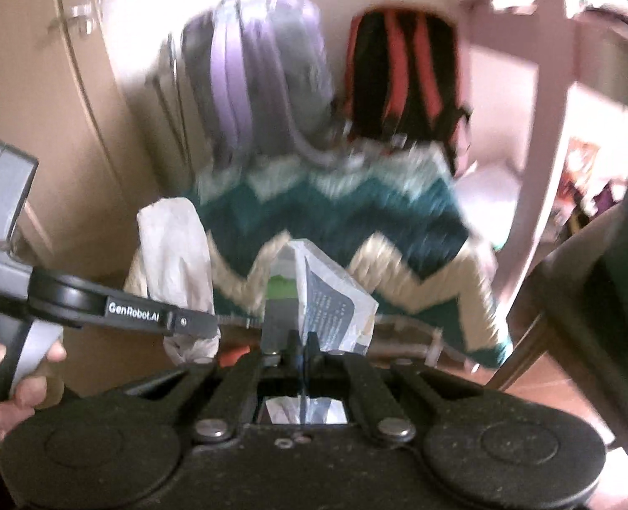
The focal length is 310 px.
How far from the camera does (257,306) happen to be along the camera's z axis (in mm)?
542

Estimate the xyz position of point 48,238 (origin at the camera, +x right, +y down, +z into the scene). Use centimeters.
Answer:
(-106.7, -7.5, 90.7)

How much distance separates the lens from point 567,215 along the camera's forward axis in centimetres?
60.5

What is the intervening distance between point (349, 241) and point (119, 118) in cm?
77.8

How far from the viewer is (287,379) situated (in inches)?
3.60

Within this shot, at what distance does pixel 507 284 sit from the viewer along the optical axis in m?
0.450

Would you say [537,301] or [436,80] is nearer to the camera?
[537,301]

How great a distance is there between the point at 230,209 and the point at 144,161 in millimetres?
478

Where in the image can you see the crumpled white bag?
[172,266]

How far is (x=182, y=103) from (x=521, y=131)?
3.134ft

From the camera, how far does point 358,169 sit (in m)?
0.625

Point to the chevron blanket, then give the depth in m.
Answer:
(393,231), 0.466 m

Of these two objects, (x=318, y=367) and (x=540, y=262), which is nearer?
(x=318, y=367)

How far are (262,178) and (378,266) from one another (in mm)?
354

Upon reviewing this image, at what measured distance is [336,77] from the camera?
663mm

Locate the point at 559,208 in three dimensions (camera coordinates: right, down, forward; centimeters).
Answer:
(65.0, -12.8, 62.0)

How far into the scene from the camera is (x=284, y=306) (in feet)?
0.447

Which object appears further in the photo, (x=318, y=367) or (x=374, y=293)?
(x=374, y=293)

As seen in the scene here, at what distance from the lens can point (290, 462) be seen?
0.151 ft
